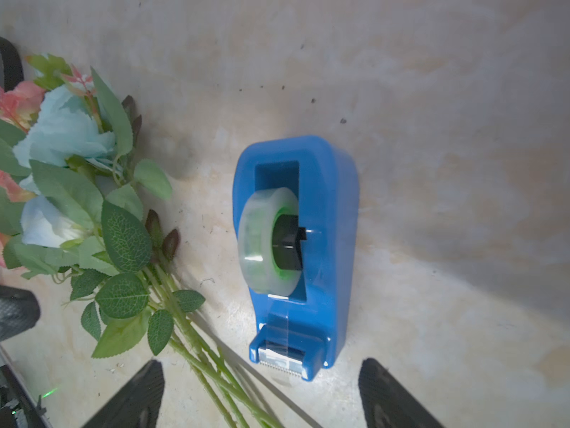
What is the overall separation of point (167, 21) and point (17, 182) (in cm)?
18.2

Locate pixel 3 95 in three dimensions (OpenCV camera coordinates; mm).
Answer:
(-262, -103, 202)

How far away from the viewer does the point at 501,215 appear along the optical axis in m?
0.12

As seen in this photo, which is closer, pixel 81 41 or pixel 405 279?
pixel 405 279

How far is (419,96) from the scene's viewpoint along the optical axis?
13.2 centimetres

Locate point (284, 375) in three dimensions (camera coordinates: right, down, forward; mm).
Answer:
(-1, 109, 172)

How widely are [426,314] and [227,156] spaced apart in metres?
0.16

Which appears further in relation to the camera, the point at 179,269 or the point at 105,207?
the point at 179,269

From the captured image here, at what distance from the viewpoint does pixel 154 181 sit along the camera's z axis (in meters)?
0.18

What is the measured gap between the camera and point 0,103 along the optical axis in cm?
20.1

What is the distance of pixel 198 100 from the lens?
0.618 feet

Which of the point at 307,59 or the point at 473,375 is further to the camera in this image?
the point at 307,59

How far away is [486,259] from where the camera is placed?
0.12 m

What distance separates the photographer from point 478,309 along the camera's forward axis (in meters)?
0.13

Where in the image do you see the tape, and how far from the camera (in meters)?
[260,241], 0.096 meters

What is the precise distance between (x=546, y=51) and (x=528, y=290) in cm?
9.7

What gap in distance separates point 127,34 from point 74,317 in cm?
32.3

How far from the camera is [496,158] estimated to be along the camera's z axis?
4.80 inches
